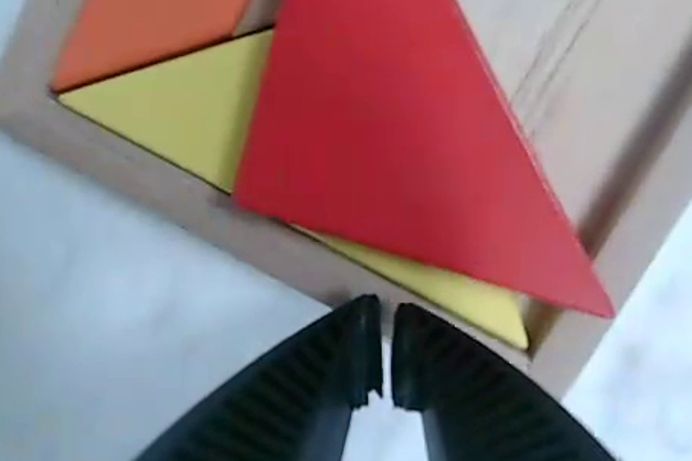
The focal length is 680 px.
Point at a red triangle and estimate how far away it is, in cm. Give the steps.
Location: (385, 145)
Endpoints: (236, 200), (488, 72)
Size in the image = sqrt((488 - 236)^2 + (200 - 72)^2) = 283 px
True size ≈ 5.2 cm
Depth = focal length * true size / size in the image = 680 * 5.2 / 283 = 12.5 cm
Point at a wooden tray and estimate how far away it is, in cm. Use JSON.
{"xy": [634, 43], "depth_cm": 12.5}
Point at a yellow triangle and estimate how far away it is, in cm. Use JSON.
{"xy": [184, 107], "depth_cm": 12.9}
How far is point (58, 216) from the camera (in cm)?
13.6
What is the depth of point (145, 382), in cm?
14.3
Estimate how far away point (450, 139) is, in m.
0.122
